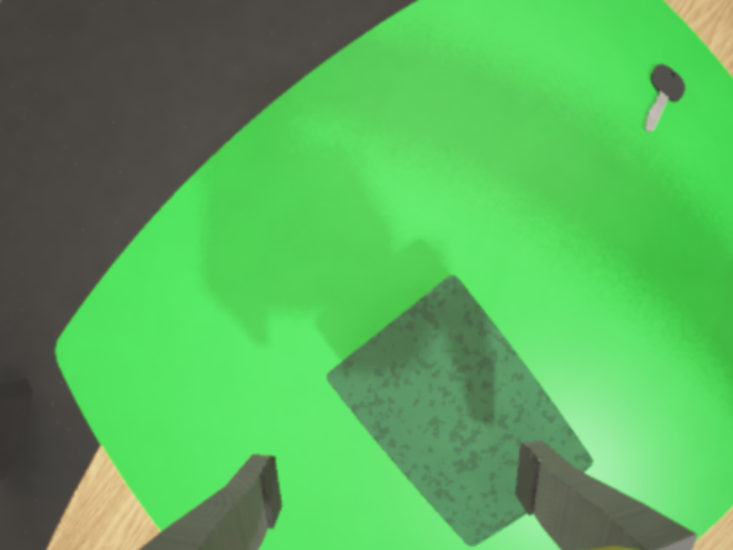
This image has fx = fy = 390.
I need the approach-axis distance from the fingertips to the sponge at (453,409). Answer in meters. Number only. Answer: 0.038
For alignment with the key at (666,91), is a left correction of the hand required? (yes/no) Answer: no
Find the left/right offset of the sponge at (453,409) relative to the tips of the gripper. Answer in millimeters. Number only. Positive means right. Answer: 25
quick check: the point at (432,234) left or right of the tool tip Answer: right
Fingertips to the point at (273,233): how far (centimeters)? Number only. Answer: 15.0
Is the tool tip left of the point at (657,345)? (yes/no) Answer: yes
